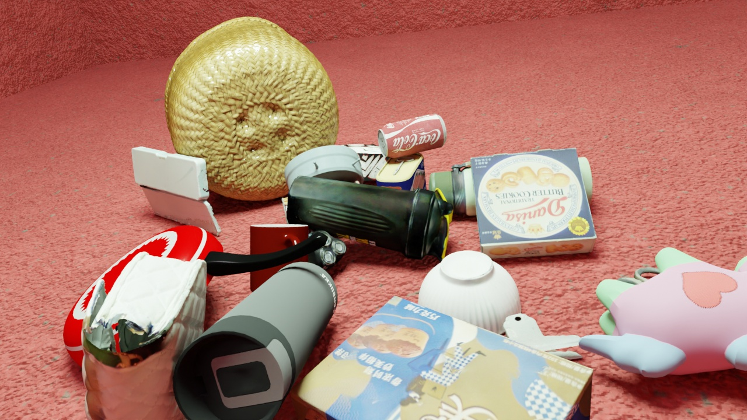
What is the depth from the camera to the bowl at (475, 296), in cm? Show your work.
Edges: (426, 275), (520, 311)
Actual size parallel to the image plane ~ 11.5 cm
Size in pixels = sqrt((520 - 426)**2 + (311 - 275)**2) = 101 px
Focal length ~ 540 px
Depth = focal length * actual size / size in pixels = 540 * 11.5 / 101 = 61.5 cm
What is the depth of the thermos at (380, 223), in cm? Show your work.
Edges: (287, 201), (448, 229)
Actual size parallel to the image plane ~ 22.4 cm
Size in pixels = sqrt((448 - 287)**2 + (229 - 201)**2) = 163 px
Depth = focal length * actual size / size in pixels = 540 * 22.4 / 163 = 74.2 cm
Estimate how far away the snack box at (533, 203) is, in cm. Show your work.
Edges: (474, 198), (590, 198)
Actual size parallel to the image plane ~ 15.6 cm
Size in pixels = 590 - 474 = 116 px
Depth = focal length * actual size / size in pixels = 540 * 15.6 / 116 = 72.6 cm
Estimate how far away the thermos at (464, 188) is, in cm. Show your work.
Edges: (429, 188), (592, 181)
Actual size parallel to the image plane ~ 24.5 cm
Size in pixels = sqrt((592 - 429)**2 + (188 - 181)**2) = 163 px
Depth = focal length * actual size / size in pixels = 540 * 24.5 / 163 = 81.2 cm
